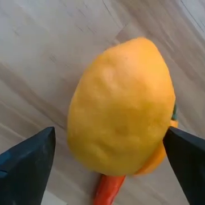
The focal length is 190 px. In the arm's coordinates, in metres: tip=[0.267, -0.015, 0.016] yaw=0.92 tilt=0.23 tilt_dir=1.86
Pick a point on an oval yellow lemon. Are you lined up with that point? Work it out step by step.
Oval yellow lemon: pixel (120, 108)
Where the gripper would land: (113, 134)
Error right in the image ≈ -0.002 m
Error up in the image ≈ 0.020 m
Image right, in the arm's axes = (cos(yaw), sin(yaw)) = (cos(0.92), sin(0.92)) = (0.606, 0.796)
Image up, in the arm's axes = (-sin(yaw), cos(yaw)) = (-0.796, 0.606)
Move = error right × image right + error up × image up = -0.002 × (0.606, 0.796) + 0.020 × (-0.796, 0.606) = (-0.017, 0.011) m
Target = tip + move = (0.267, -0.015) + (-0.017, 0.011) = (0.250, -0.004) m
Length of the move = √((-0.017)² + 0.011²) = 0.02025 m
Lined up (within 0.02 m)? 0.02025 ≥ 0.02, so no
